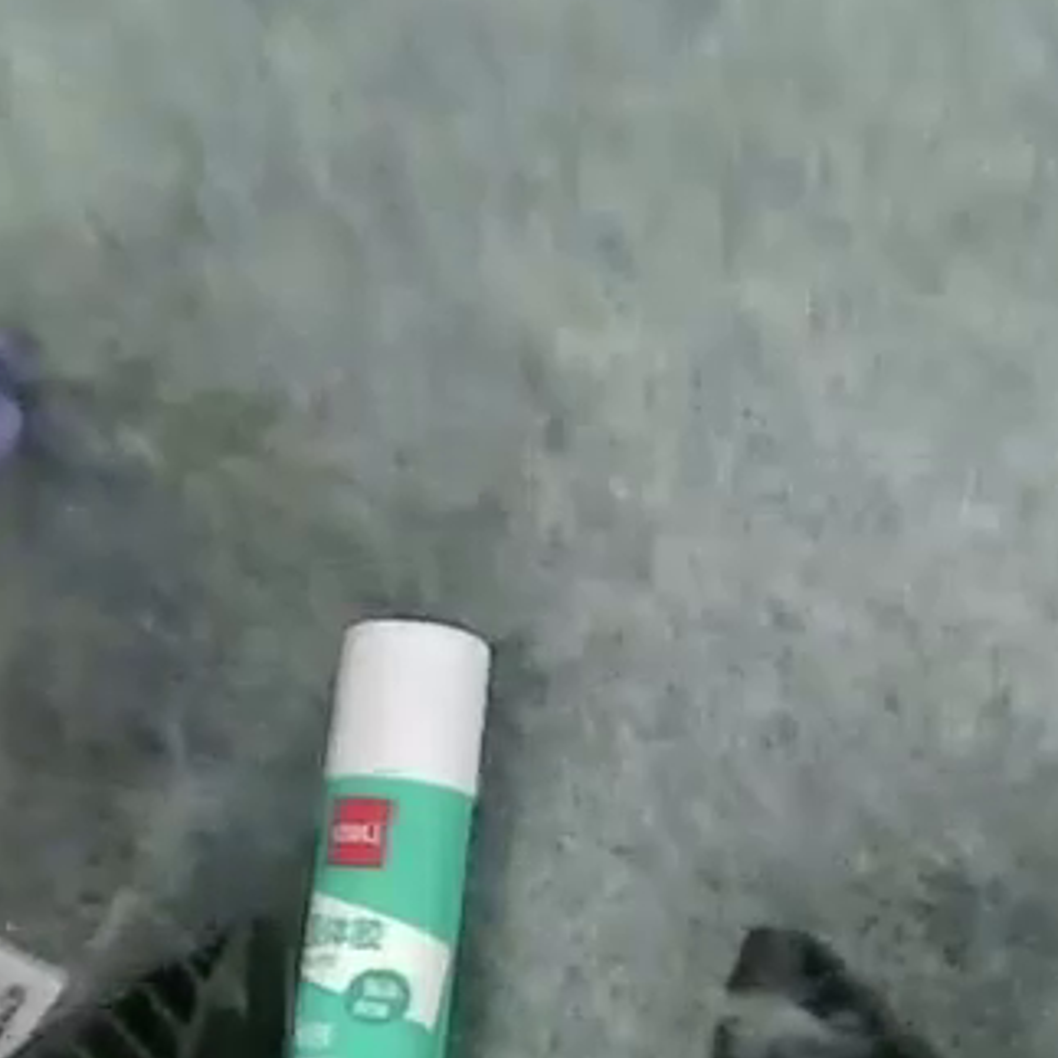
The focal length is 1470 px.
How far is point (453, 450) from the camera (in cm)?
21.6
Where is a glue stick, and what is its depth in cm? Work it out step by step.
Position in the image: (381, 954)
Opposite edges: (303, 942), (456, 961)
Size in the image = sqrt((456 - 303)^2 + (961 - 942)^2) = 154 px
Actual size: about 1.9 cm
Depth = focal length * actual size / size in the image = 1470 * 1.9 / 154 = 18.1 cm
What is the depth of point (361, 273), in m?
0.23
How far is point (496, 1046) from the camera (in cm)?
19.2
